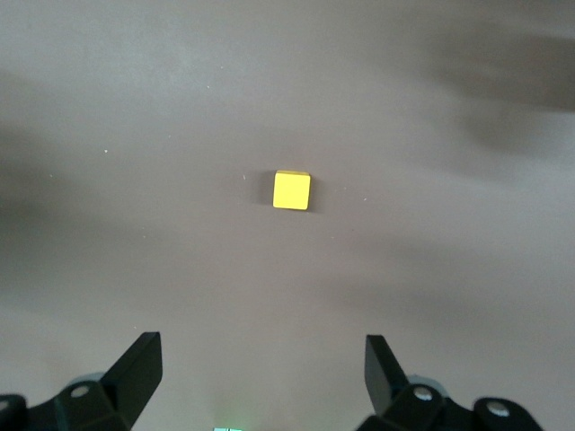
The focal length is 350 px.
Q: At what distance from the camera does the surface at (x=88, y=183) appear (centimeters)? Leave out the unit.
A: 55.7
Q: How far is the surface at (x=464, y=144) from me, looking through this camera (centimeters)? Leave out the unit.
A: 52.0
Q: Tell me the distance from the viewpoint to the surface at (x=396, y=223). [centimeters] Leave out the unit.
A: 55.1
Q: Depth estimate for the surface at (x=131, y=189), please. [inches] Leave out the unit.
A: 21.9
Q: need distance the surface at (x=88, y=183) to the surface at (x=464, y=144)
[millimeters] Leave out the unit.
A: 592
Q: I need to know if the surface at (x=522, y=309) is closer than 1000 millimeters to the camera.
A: Yes.
